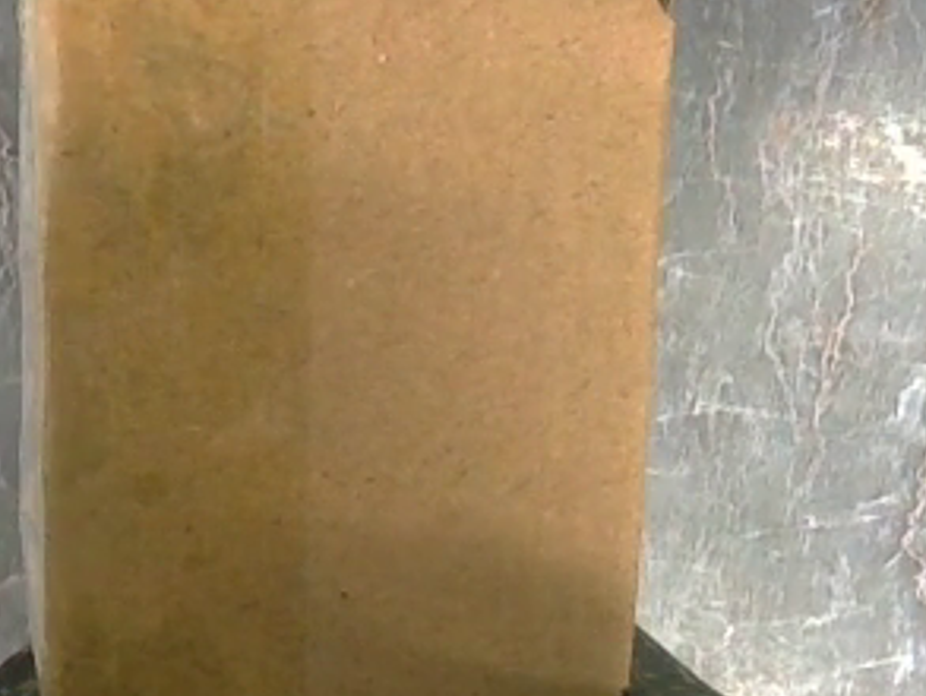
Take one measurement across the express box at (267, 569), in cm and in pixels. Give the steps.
Actual size ≈ 5.1 cm
Edges: (30, 569), (639, 569)
Size in the image = 639 - 30 = 609 px
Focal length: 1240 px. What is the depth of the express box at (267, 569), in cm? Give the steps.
Depth = focal length × actual size / size in the image = 1240 × 5.1 / 609 = 10.4 cm
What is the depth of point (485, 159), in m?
0.10
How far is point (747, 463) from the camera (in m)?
0.19
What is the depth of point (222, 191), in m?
0.10
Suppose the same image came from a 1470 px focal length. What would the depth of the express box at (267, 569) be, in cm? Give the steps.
Depth = focal length × actual size / size in the image = 1470 × 5.1 / 609 = 12.3 cm
